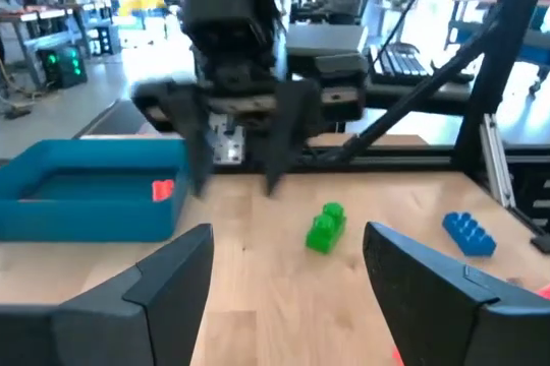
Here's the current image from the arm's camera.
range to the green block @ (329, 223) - 39.5 cm.
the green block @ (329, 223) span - 6.7 cm.
